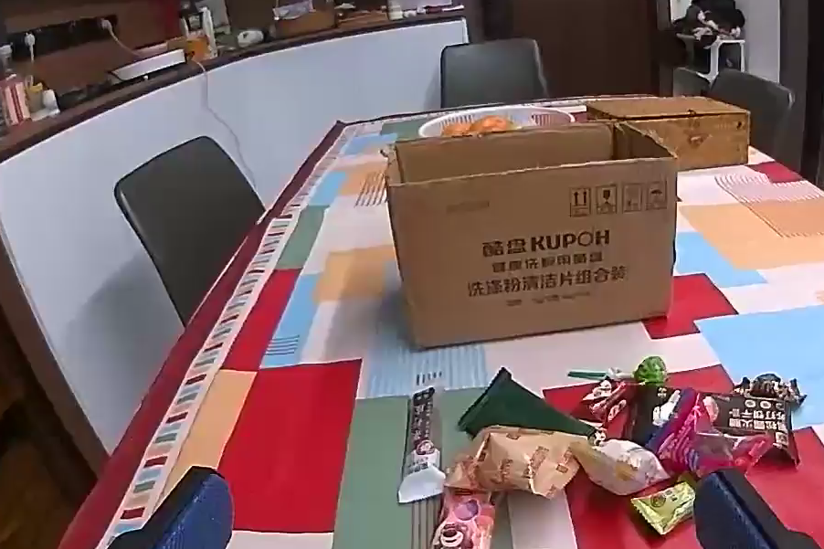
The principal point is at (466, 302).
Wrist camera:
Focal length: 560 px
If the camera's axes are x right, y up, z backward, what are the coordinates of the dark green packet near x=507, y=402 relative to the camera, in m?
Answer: 0.032, -0.063, -0.394
